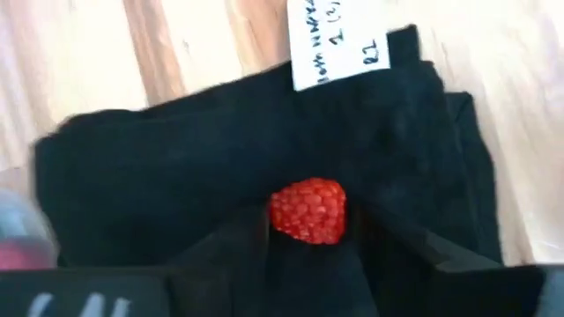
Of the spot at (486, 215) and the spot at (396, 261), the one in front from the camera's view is the spot at (396, 261).
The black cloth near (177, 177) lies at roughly 0.094 metres from the camera.
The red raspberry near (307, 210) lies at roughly 0.095 metres from the camera.
